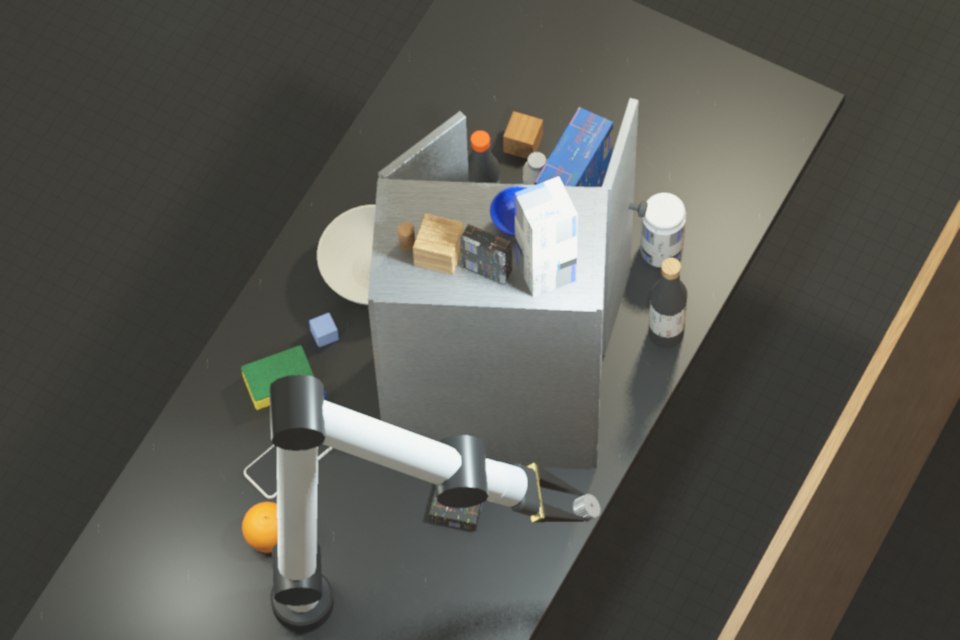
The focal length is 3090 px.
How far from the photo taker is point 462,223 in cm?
456.1

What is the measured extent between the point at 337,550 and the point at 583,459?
425mm

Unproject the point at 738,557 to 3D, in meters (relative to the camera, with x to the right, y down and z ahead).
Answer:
(0.486, 0.446, 5.801)

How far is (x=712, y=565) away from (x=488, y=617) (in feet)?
3.15

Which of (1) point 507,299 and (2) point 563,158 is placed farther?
(2) point 563,158

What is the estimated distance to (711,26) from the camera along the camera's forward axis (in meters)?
6.35

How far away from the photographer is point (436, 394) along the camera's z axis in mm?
4834

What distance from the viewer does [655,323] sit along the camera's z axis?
508.7 centimetres

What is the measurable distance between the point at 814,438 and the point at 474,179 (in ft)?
3.64

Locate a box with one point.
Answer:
(486, 254)

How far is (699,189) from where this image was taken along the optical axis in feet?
17.35

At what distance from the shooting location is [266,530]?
493.2 cm

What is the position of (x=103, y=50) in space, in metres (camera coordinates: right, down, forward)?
(-0.774, -0.554, 6.351)

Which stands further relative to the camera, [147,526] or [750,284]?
[750,284]

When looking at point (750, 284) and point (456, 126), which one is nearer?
point (456, 126)

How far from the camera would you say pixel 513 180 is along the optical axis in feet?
17.40

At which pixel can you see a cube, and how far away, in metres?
(323, 330), 5.136 metres

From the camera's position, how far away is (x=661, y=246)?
202.71 inches

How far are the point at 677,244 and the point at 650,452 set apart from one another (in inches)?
32.93
